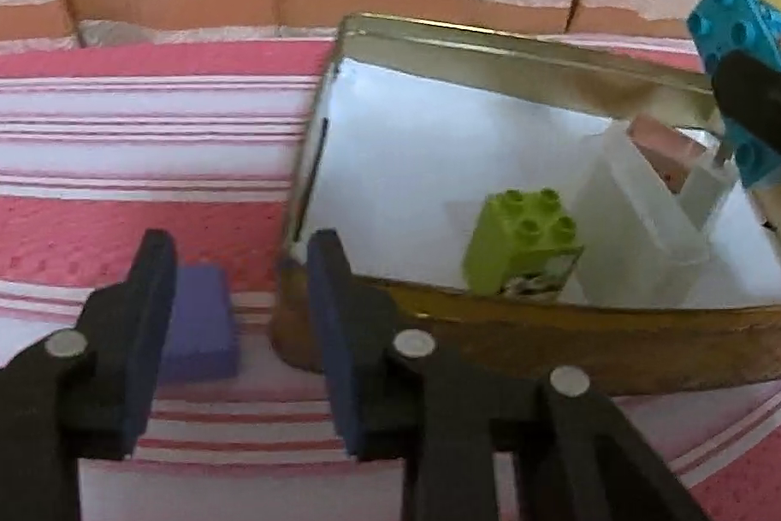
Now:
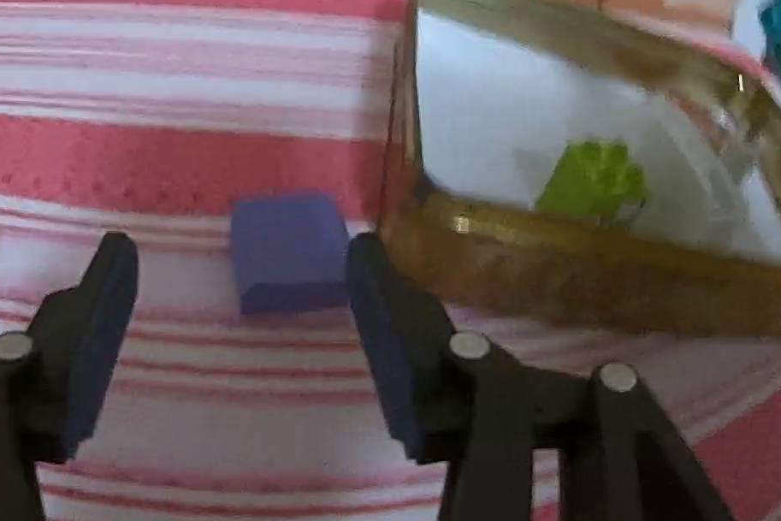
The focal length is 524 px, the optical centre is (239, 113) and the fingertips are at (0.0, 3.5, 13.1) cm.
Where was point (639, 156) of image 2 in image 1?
[575, 201]
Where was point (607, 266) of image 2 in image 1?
[527, 335]
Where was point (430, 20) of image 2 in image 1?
[360, 66]
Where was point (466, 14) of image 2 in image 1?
[403, 59]
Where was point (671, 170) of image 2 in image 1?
[613, 212]
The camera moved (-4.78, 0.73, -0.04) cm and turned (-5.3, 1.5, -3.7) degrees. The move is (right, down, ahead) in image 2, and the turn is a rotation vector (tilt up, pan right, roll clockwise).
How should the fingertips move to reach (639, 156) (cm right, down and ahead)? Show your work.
In image 1: (575, 201)
Lens distortion: too large to triangulate
Depth ≈ 19.3 cm
Right of the camera ≈ 18.9 cm
Down from the camera ≈ 2.0 cm
Offset = (right, down, depth) - fingertips = (18.9, 2.0, 19.3) - (0.0, 3.5, 13.1) = (18.9, -1.5, 6.2) cm
Between the fingers? no
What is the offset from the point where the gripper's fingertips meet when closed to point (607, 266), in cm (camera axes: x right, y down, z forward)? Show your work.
In image 1: (527, 335)
Lens distortion: too large to triangulate
Depth ≈ 13.7 cm
Right of the camera ≈ 12.3 cm
Down from the camera ≈ 5.1 cm
Offset = (right, down, depth) - fingertips = (12.3, 5.1, 13.7) - (0.0, 3.5, 13.1) = (12.3, 1.6, 0.6) cm
Between the fingers? no
